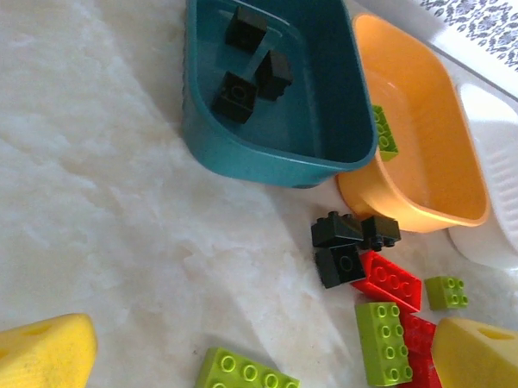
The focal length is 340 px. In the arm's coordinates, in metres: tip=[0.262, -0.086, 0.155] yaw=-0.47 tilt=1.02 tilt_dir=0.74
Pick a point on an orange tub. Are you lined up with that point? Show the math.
Orange tub: at (431, 187)
Where the gripper would land if lowered straight down: (146, 357)
Gap right in the image ≈ 0.299 m
Gap up in the image ≈ 0.198 m
Image right, in the arm's axes = (cos(yaw), sin(yaw)) = (cos(-0.47), sin(-0.47)) = (0.892, -0.453)
Image up, in the arm's axes = (-sin(yaw), cos(yaw)) = (0.453, 0.892)
Move = gap right × image right + gap up × image up = 0.299 × (0.892, -0.453) + 0.198 × (0.453, 0.892) = (0.356, 0.041) m
New position = tip + move = (0.262, -0.086) + (0.356, 0.041) = (0.618, -0.045) m
Length of the move = √(0.356² + 0.041²) = 0.358 m
Lined up (within 0.02 m)? 0.358 ≥ 0.02, so no
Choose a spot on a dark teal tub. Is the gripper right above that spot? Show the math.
Dark teal tub: at (298, 140)
Where the gripper would land if lowered straight down: (146, 357)
Gap right in the image ≈ 0.111 m
Gap up in the image ≈ 0.200 m
Image right, in the arm's axes = (cos(yaw), sin(yaw)) = (cos(-0.47), sin(-0.47)) = (0.892, -0.453)
Image up, in the arm's axes = (-sin(yaw), cos(yaw)) = (0.453, 0.892)
Move = gap right × image right + gap up × image up = 0.111 × (0.892, -0.453) + 0.200 × (0.453, 0.892) = (0.190, 0.128) m
New position = tip + move = (0.262, -0.086) + (0.190, 0.128) = (0.452, 0.042) m
Length of the move = √(0.190² + 0.128²) = 0.229 m
Lined up (within 0.02 m)? 0.229 ≥ 0.02, so no
